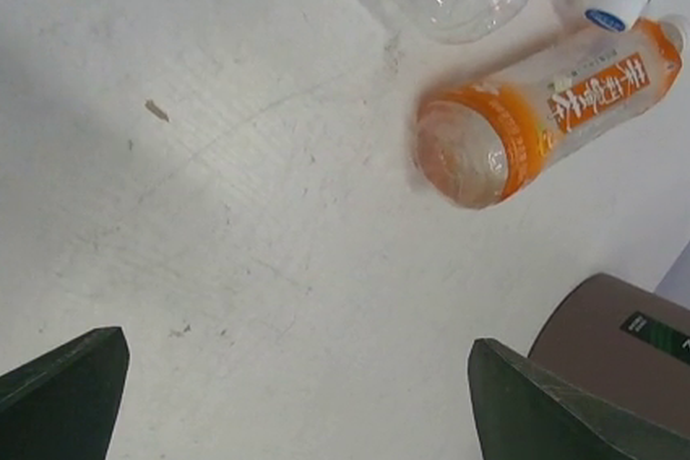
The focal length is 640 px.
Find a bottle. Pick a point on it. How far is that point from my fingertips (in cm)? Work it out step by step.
Where the fingertips would meet: pixel (294, 347), depth ≈ 14.9 cm
Bottle: pixel (487, 135), depth ≈ 31.6 cm
Forward = object depth − fingertip depth = 31.6 − 14.9 = 16.7 cm
Right of the fingertips ≈ 9.0 cm
Down from the fingertips ≈ -8.6 cm
Distance = √(forward² + right² + down²) = √(16.7² + 9.0² + (-8.6)²) = 20.8 cm
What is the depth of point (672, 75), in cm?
38.1
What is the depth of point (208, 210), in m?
0.293
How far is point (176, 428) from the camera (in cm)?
34.8
